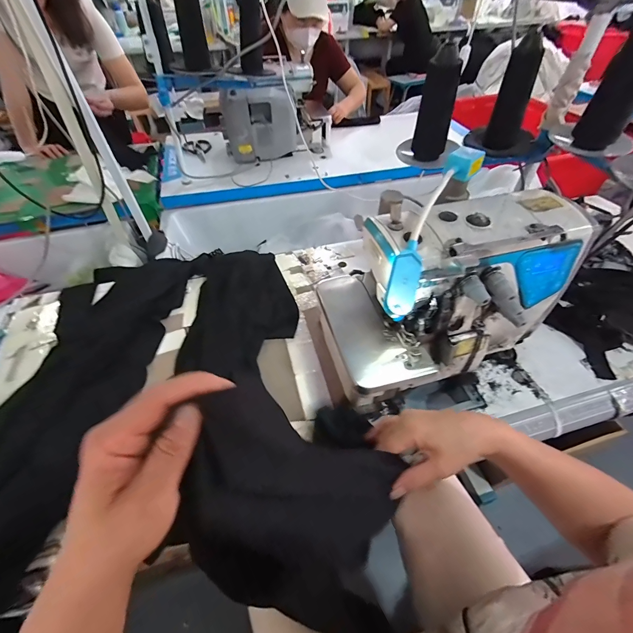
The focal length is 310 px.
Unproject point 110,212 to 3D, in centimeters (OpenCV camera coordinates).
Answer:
(-49.5, -24.9, 75.6)

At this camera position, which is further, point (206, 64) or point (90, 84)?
point (90, 84)

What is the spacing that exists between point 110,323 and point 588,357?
86.7cm

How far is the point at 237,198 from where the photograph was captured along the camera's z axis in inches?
38.72

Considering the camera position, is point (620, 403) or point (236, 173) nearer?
point (620, 403)

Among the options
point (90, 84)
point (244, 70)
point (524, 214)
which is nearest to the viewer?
point (524, 214)

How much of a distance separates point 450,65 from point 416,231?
1.098 ft

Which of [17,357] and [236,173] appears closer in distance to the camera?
[17,357]

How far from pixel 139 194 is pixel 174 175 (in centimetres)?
13.7

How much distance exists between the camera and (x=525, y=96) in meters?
0.539

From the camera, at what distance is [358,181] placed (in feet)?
3.520

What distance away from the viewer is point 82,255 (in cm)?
91.2

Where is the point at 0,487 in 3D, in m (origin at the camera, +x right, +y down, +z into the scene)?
(-0.402, 0.217, 0.399)

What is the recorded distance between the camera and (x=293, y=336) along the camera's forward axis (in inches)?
23.04

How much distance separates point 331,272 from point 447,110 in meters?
0.359

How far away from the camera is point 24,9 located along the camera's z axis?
50.0cm

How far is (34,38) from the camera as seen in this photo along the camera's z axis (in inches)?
20.90

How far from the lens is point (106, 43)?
1107mm

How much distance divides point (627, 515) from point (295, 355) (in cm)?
44.0

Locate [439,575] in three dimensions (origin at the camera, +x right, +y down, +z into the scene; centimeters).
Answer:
(19.0, 39.9, 48.4)

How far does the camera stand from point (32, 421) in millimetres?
460

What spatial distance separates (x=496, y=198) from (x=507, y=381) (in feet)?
0.952

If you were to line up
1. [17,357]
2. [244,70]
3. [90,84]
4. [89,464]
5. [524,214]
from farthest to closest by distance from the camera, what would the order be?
[90,84] → [244,70] → [17,357] → [524,214] → [89,464]
